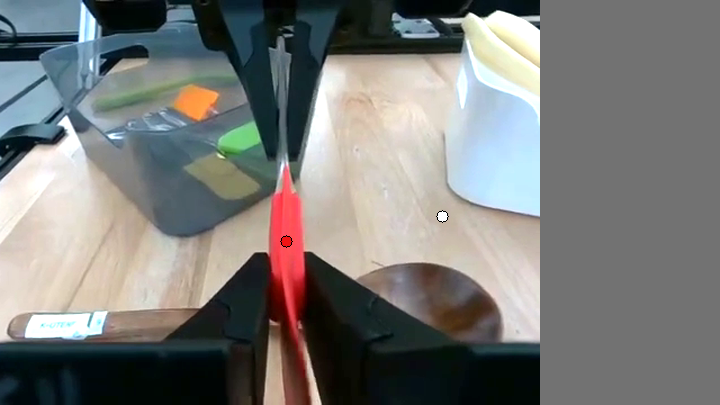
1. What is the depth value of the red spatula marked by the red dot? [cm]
Roughly 9.4 centimetres.
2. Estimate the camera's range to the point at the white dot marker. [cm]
Roughly 25.0 centimetres from the viewpoint.
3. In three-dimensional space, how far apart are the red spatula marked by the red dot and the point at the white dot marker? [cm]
I get 19.1 centimetres.
